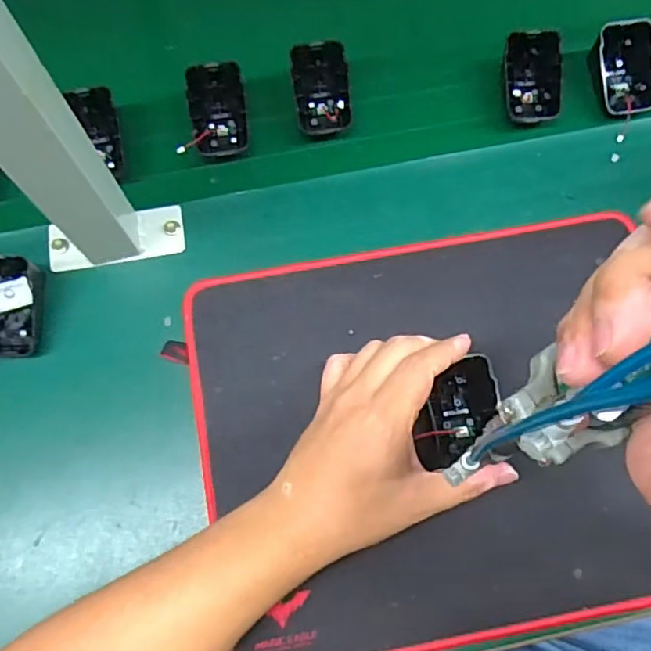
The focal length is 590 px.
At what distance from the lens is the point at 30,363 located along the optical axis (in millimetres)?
414

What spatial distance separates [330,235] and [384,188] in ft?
0.181

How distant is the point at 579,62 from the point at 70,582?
21.52 inches

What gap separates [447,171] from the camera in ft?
1.481

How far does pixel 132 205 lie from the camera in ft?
1.441

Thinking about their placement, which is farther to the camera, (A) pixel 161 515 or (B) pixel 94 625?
(A) pixel 161 515

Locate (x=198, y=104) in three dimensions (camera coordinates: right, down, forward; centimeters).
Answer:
(-9.8, -17.1, 45.6)

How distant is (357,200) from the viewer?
1.475ft

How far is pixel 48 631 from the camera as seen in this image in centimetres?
31.5

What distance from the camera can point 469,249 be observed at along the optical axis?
43.4 centimetres

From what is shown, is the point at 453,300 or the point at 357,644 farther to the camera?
the point at 453,300

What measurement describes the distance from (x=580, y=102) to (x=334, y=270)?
0.819 ft

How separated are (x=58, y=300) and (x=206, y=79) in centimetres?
20.1

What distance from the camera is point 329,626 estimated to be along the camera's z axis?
36.7 centimetres

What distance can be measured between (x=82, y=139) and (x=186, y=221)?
0.117 meters

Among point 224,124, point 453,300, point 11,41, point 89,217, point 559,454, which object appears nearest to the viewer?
point 559,454

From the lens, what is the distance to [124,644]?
0.309 meters

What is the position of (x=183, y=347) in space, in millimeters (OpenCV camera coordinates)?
(-101, 15, 419)

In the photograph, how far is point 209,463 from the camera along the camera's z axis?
1.298 feet

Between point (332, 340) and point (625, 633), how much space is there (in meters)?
0.343

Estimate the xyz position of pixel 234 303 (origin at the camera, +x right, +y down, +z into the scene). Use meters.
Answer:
(-0.066, -0.016, 0.429)

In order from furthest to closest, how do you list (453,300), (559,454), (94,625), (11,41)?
(453,300), (94,625), (11,41), (559,454)

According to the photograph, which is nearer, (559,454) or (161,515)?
(559,454)
